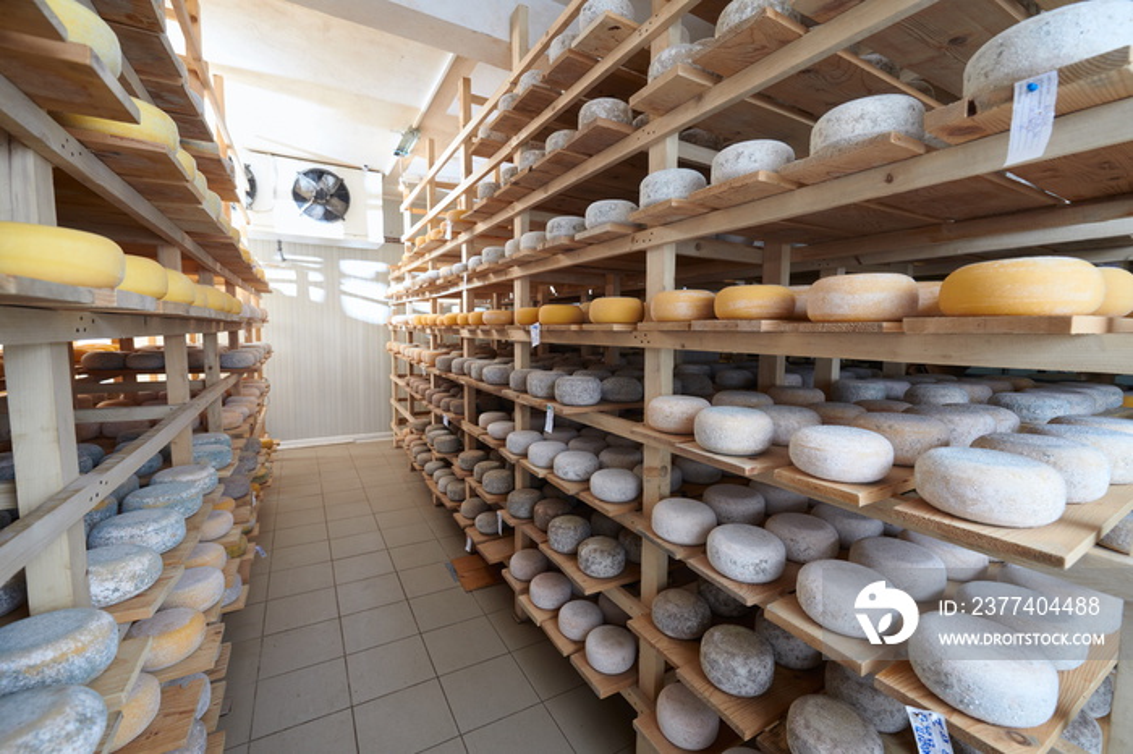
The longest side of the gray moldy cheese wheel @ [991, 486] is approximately 9.3 in.
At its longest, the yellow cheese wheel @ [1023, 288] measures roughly 9.5 in.
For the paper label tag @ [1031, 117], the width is 2.4 in.
